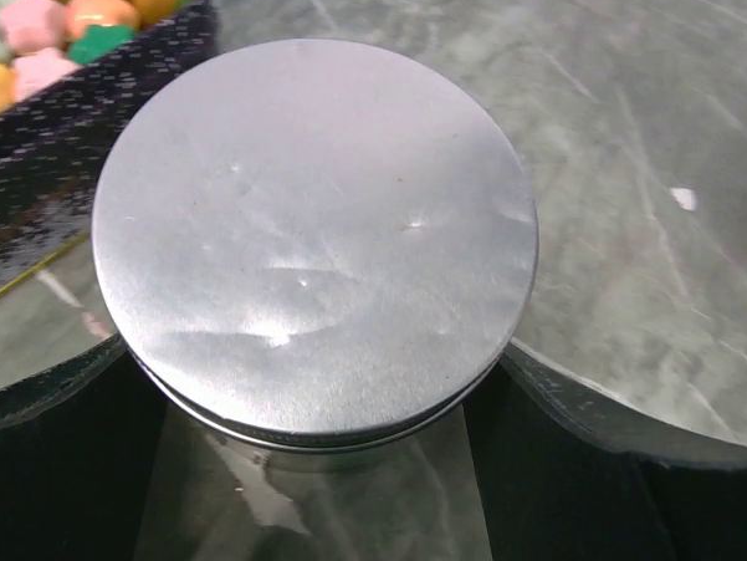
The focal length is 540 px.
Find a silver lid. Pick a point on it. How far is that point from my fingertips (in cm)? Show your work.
Where the fingertips would meet: at (319, 329), depth ≈ 14.9 cm
Silver lid: at (315, 219), depth ≈ 9.6 cm
Ahead = object depth - fingertip depth = 9.6 - 14.9 = -5.3 cm
Right of the fingertips ≈ 0.1 cm
Down from the fingertips ≈ -2.6 cm
Total distance = sqrt(ahead^2 + right^2 + down^2) = sqrt((-5.3)^2 + 0.1^2 + (-2.6)^2) = 5.9 cm
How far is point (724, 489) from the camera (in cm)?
4.7
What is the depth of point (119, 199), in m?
0.096
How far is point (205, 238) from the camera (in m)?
0.094
